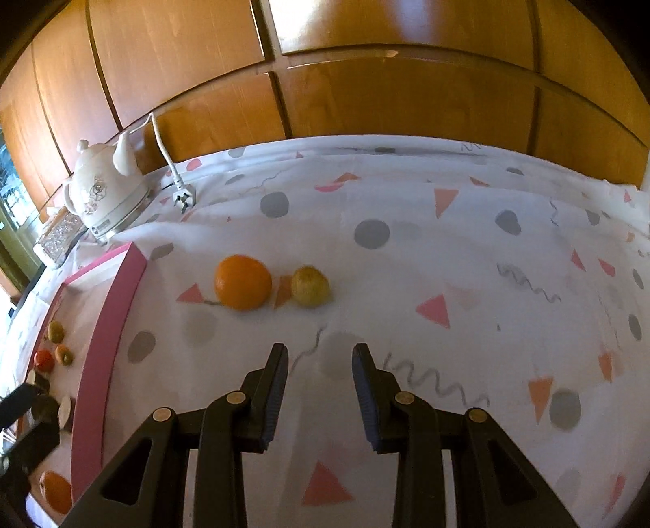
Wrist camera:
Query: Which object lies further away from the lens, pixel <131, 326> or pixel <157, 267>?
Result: pixel <157, 267>
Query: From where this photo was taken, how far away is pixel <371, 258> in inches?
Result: 7.3
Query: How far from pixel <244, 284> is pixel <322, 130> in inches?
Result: 11.1
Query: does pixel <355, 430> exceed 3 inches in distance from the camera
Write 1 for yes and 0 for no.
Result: 1
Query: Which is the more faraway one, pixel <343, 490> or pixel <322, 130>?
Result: pixel <322, 130>
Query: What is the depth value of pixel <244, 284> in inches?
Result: 6.1
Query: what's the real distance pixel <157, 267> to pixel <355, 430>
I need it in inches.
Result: 9.1
